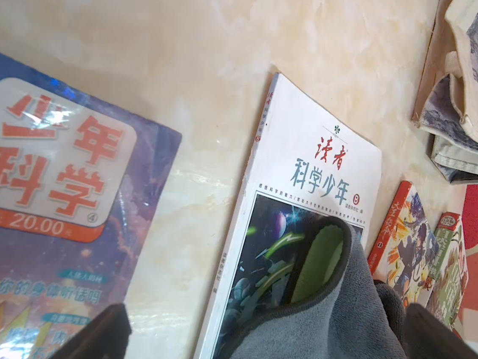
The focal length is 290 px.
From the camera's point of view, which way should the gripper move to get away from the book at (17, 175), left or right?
right

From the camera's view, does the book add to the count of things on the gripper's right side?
no

